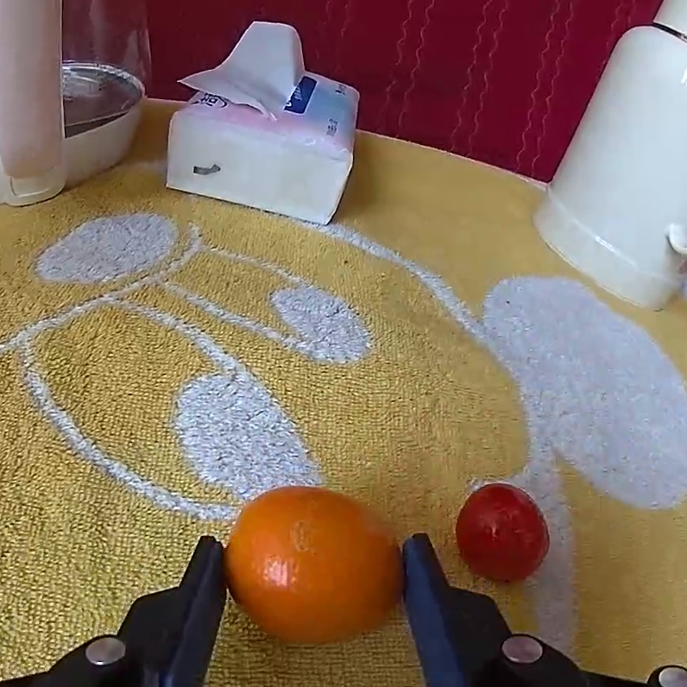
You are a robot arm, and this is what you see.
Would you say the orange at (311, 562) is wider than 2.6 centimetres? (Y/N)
Y
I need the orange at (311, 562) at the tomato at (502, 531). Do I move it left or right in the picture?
Right
